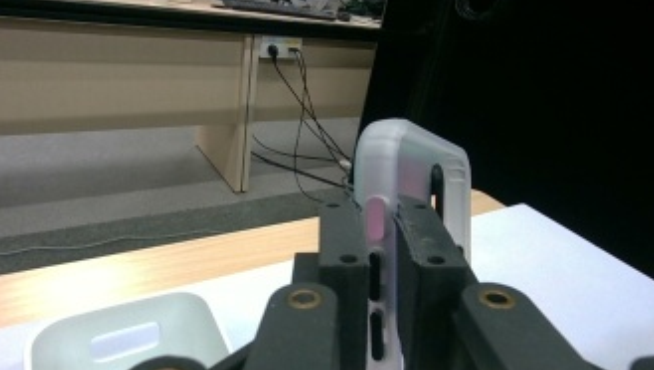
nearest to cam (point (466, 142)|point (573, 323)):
Point (573, 323)
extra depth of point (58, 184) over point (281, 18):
0.25 meters
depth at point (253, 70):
1.64 meters
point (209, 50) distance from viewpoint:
1.55 meters
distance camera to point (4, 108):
1.34 meters
